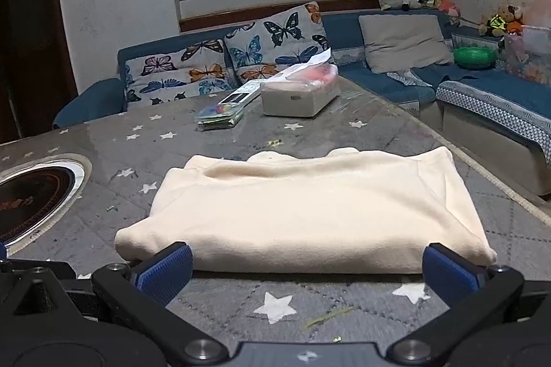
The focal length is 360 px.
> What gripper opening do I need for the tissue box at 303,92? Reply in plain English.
Probably around 68 millimetres.
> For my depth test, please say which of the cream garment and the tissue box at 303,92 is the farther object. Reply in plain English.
The tissue box, it's more distant.
